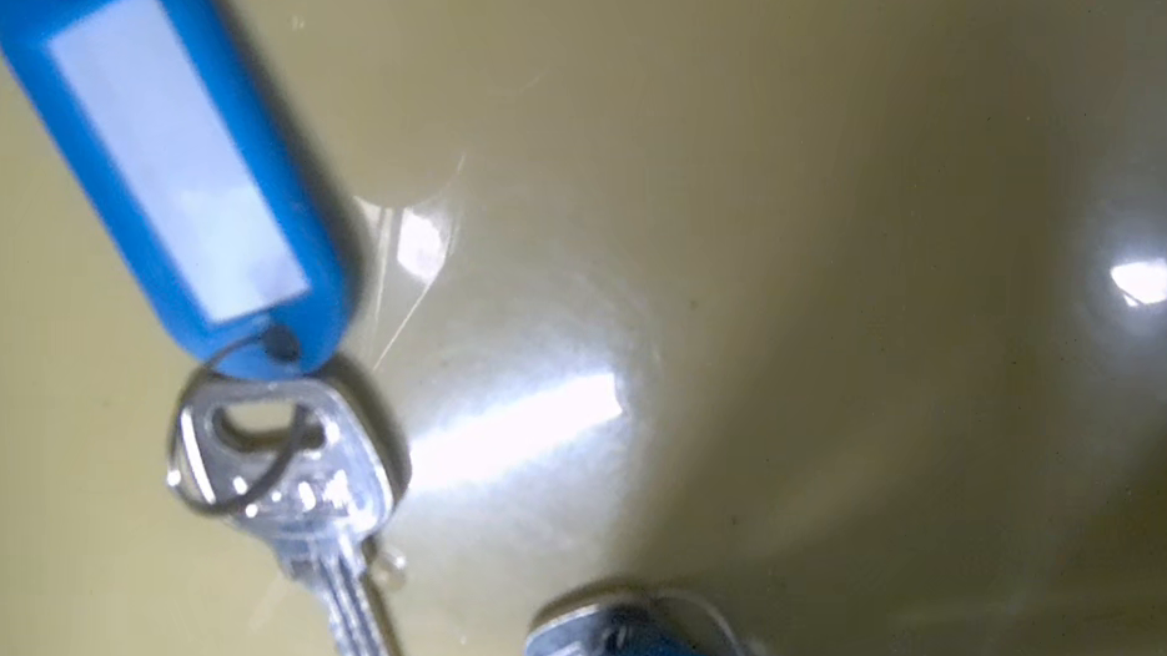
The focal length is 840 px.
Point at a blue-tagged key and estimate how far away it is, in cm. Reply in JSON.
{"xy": [151, 97], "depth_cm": 8.0}
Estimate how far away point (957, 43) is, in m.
0.071
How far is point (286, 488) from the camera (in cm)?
9.9
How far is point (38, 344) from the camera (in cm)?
10.2
